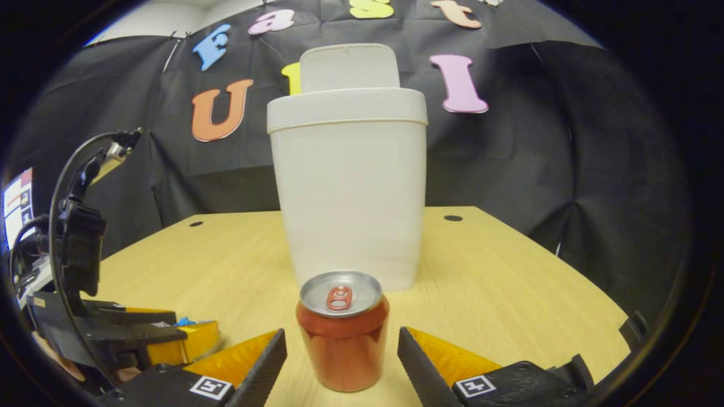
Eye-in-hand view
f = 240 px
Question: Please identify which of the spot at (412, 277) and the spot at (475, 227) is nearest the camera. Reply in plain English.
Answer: The nearer one is the spot at (412, 277).

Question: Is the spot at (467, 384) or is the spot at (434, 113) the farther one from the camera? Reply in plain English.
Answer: The spot at (434, 113) is the more distant one.

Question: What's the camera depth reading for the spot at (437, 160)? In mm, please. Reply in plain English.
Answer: I'd estimate 738 mm.

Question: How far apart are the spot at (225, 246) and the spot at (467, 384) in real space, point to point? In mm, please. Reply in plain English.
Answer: Approximately 567 mm.

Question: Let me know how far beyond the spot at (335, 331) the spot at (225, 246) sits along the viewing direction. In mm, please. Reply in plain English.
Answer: Roughly 363 mm farther from the camera.

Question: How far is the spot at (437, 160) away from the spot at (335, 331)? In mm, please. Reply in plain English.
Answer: The distance is about 725 mm.

